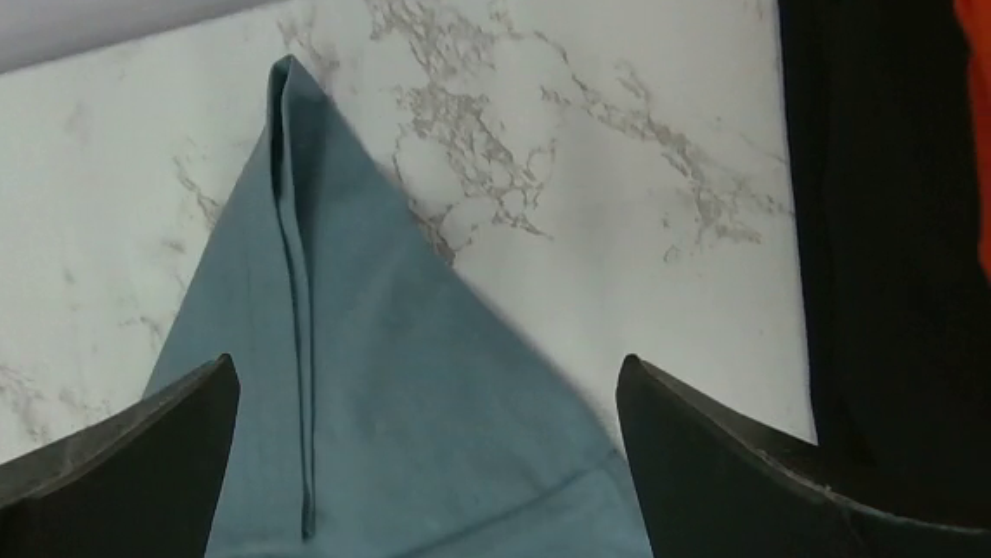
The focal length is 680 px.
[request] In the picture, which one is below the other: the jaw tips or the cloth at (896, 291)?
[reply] the jaw tips
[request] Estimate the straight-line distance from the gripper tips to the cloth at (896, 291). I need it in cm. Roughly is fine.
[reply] 16 cm
